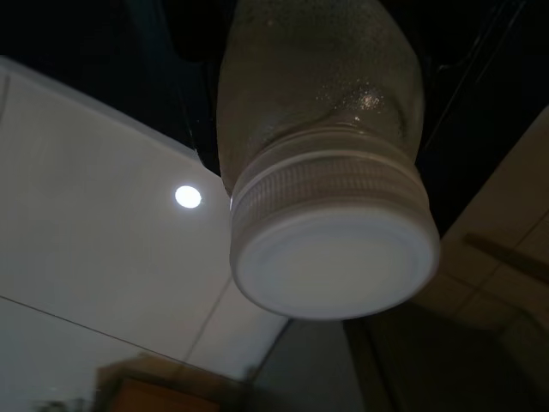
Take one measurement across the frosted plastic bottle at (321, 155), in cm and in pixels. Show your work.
Real size: about 4.1 cm
Edge pixels: (221, 166), (417, 146)
Apparent size = sqrt((417 - 221)^2 + (166 - 146)^2) = 197 px
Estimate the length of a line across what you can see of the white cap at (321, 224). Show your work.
Real size: about 3.7 cm
Edge pixels: (232, 224), (433, 224)
Apparent size = 433 - 232 = 201 px
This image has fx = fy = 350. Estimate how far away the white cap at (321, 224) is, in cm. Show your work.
Distance from the camera = focal length * real size / apparent size = 350 * 3.7 / 201 = 6.4 cm
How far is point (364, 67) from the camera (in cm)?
6.4
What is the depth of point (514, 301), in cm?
93.2
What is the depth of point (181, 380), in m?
0.929
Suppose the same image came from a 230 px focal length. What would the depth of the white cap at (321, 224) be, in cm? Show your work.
Distance from the camera = focal length * real size / apparent size = 230 * 3.7 / 201 = 4.2 cm
